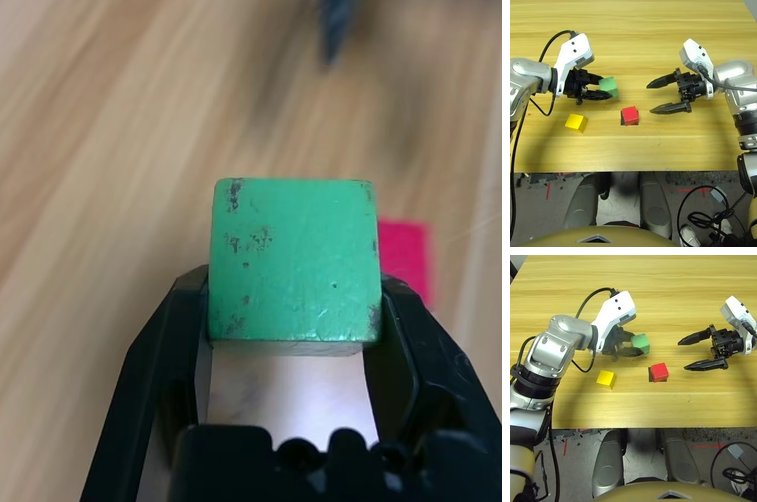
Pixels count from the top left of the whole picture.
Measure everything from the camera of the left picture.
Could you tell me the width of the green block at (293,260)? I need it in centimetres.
About 4.0 cm.
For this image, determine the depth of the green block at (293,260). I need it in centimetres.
About 10.1 cm.
